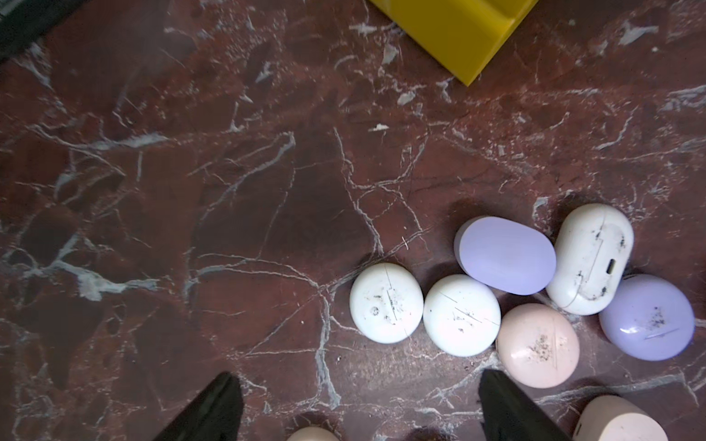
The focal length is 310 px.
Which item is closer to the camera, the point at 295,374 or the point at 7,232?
the point at 295,374

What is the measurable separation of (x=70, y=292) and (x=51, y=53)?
177mm

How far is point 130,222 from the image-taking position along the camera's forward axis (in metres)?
0.240

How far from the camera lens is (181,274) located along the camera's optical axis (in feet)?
0.779

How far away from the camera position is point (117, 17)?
23.5 cm

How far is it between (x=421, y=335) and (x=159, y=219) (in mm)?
213

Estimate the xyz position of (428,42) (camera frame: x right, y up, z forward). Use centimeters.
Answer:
(4.9, 10.8, 19.4)

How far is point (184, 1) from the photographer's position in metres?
0.230

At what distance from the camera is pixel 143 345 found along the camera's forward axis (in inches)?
9.55

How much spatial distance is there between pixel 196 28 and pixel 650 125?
0.329 m

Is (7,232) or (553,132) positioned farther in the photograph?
(7,232)

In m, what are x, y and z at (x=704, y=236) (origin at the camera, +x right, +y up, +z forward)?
(0.235, -0.010, 0.199)

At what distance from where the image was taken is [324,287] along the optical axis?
0.745ft

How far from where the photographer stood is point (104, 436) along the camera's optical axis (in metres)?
0.248

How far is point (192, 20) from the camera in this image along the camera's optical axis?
229mm

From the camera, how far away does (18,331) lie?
0.832ft

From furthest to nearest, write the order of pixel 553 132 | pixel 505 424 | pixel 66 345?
pixel 66 345
pixel 553 132
pixel 505 424

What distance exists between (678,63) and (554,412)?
0.778 feet

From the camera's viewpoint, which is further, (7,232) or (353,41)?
(7,232)

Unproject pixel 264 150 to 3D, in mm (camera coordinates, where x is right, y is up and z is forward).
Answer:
(-65, 49, 227)

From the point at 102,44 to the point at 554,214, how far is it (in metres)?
0.357

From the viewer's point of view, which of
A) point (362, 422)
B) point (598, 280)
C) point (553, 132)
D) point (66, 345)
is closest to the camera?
point (598, 280)

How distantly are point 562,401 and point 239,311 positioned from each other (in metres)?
0.237
